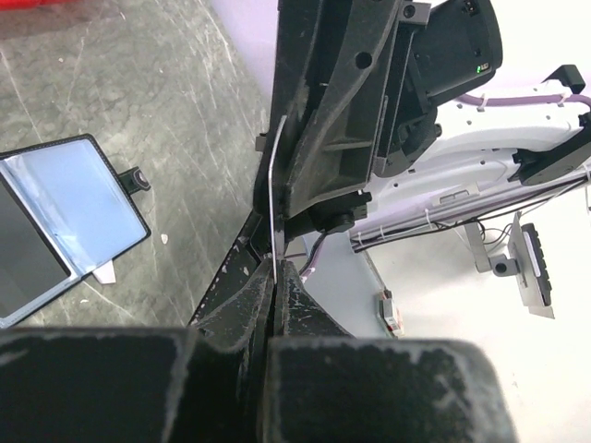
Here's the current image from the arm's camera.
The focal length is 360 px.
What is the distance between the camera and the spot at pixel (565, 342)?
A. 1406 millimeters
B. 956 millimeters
B. 956 millimeters
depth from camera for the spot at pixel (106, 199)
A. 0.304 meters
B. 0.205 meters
A. 0.304 meters
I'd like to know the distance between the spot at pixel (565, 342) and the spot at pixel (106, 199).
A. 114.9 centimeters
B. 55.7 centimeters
A. 114.9 centimeters
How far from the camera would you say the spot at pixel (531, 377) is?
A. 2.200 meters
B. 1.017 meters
B. 1.017 meters
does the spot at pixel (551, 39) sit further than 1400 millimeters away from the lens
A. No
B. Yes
A. No
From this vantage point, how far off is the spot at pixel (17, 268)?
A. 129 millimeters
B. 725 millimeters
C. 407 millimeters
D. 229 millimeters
D. 229 millimeters
